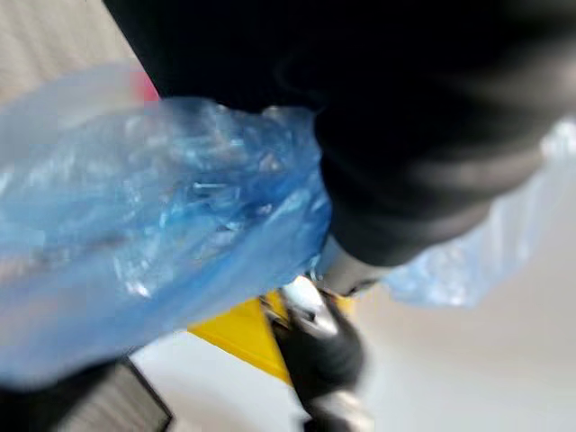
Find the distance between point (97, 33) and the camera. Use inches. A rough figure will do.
I'd say 27 in.
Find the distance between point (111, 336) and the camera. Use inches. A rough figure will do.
I'd say 5 in.
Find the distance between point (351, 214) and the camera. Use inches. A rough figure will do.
I'd say 3 in.
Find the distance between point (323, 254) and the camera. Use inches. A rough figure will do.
I'd say 4 in.
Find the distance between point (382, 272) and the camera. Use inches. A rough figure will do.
I'd say 3 in.
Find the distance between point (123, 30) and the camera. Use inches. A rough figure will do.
I'd say 4 in.
